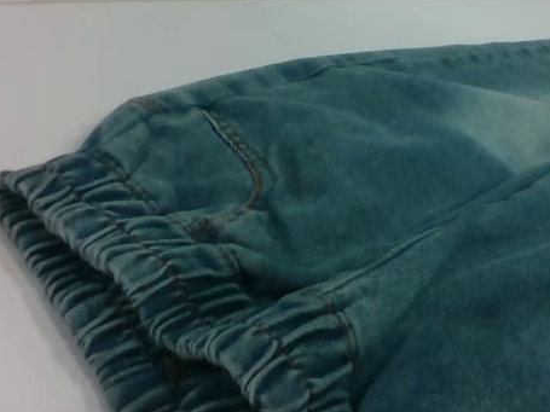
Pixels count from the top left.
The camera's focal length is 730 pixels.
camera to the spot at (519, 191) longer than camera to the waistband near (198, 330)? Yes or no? Yes.
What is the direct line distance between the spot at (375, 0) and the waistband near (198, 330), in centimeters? About 42.8 cm.
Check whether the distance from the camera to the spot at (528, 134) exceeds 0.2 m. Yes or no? Yes.
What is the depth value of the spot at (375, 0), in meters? About 0.581 m.
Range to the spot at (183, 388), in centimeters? About 21.6 cm.
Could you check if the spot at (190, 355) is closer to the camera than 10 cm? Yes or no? No.
